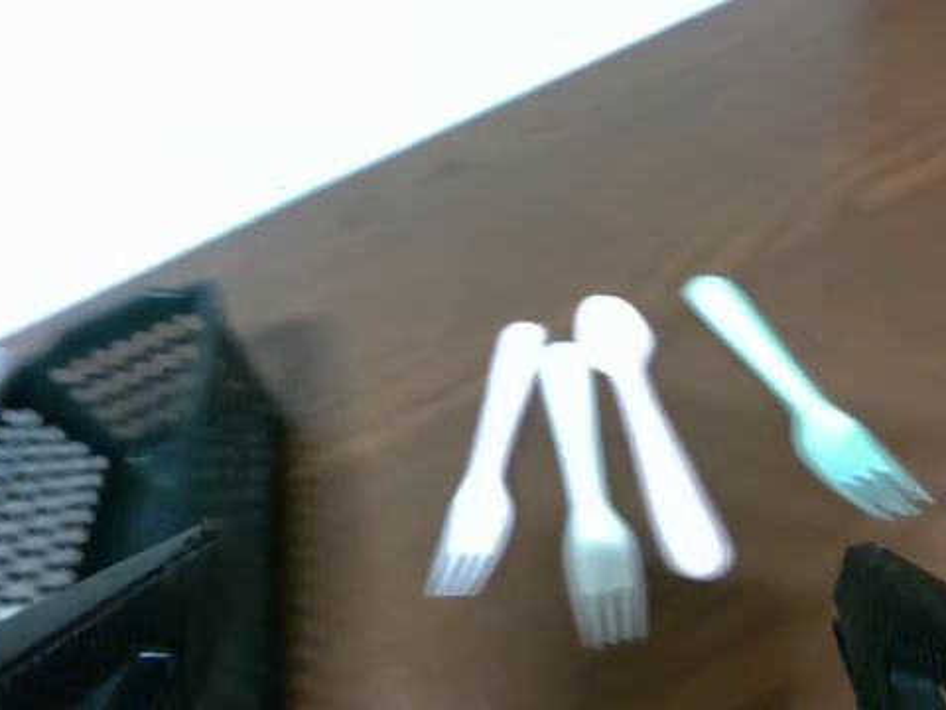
Which way, right or left, is the correct direction to pan the camera to centre the dark basket at pixel (129, 446)? left
To centre the dark basket at pixel (129, 446) in the next shot, should the wrist yaw left or right? left
